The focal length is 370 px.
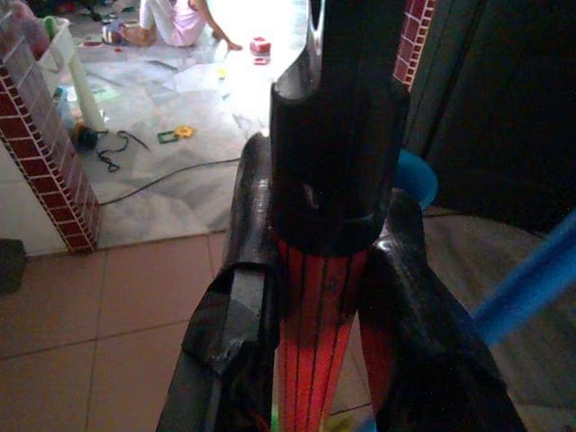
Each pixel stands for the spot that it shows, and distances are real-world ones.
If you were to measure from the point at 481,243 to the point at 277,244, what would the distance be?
1171mm

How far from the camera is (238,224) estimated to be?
0.08 metres

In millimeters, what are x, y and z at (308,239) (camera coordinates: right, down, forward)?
(3, 5, 69)

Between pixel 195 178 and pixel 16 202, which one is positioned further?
pixel 195 178

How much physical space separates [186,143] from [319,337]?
1.37 m

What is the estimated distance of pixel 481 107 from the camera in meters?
0.95

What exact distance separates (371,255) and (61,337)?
3.147ft

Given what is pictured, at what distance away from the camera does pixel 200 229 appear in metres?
1.06

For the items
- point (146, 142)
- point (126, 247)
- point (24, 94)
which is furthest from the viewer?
point (146, 142)

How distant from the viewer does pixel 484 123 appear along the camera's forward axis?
0.97 m

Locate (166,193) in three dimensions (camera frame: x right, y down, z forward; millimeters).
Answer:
(-397, -68, 1163)

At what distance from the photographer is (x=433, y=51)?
34.77 inches

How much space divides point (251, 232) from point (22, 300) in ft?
3.42

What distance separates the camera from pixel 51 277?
920mm

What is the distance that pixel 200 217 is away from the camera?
3.592ft

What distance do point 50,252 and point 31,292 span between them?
4.64 inches

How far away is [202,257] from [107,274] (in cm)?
24.1

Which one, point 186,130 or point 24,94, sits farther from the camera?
point 186,130

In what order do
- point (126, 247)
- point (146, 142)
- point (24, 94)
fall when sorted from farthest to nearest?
1. point (146, 142)
2. point (126, 247)
3. point (24, 94)

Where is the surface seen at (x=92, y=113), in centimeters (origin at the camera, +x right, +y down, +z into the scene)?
(-72.1, -36.4, 131.6)

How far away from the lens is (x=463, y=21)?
837 millimetres

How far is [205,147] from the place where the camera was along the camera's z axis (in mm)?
1353

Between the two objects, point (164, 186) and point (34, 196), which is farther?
point (164, 186)
